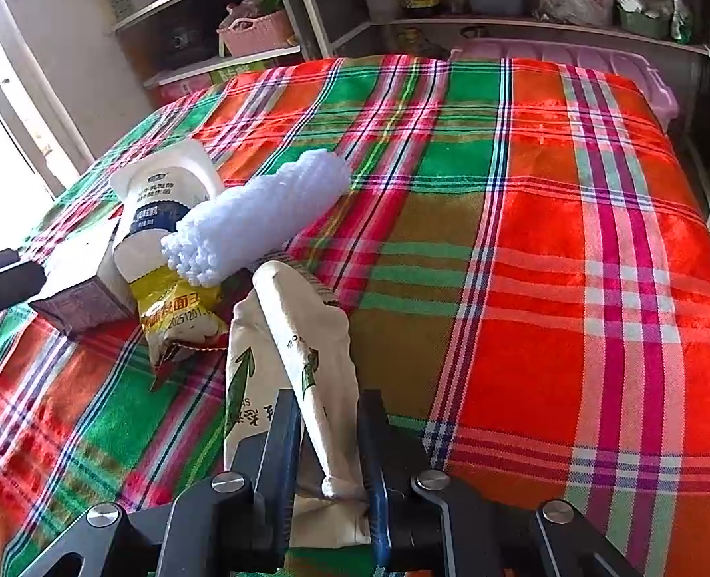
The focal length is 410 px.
[request] How far do you reckon pixel (67, 156) is from pixel (390, 341) in cm?
[reply] 138.9 centimetres
[request] How far do you reckon pixel (498, 477) is from pixel (314, 244) in cm?
[reply] 13.9 centimetres
[request] How far do you reckon pixel (279, 530) is from pixel (606, 518) in cm?
[reply] 10.0 centimetres
[request] Depth of pixel (390, 341) from the viewer in cm?
[reply] 15.7 centimetres
[request] From where this photo was taken, how far away is pixel (67, 156) in cm?
[reply] 105.6 centimetres
[request] For this image, determine the depth of pixel (78, 34). Answer in cm.
[reply] 88.7 centimetres
[request] What's the camera depth reading for pixel (606, 518) in cm?
[reply] 9.4 centimetres
